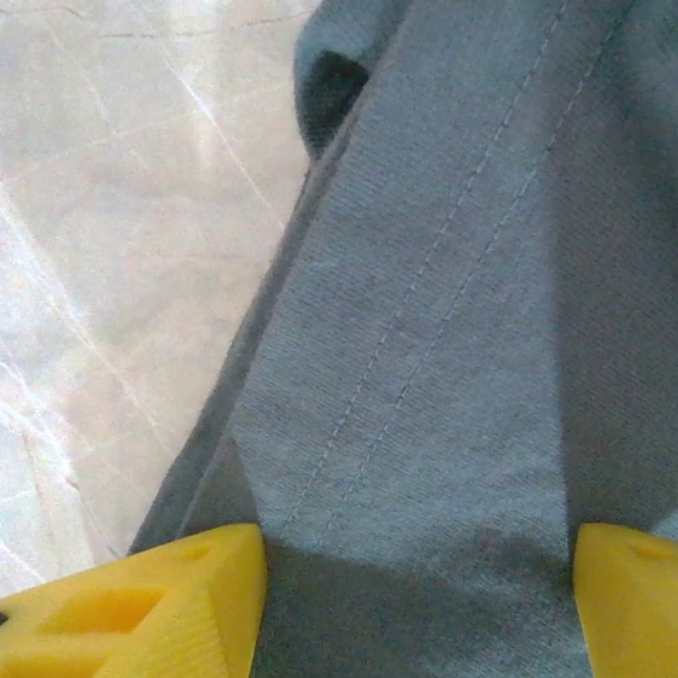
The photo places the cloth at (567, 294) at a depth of 8.4 centimeters.
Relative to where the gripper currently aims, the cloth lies 2.2 centimeters right and 4.2 centimeters up.
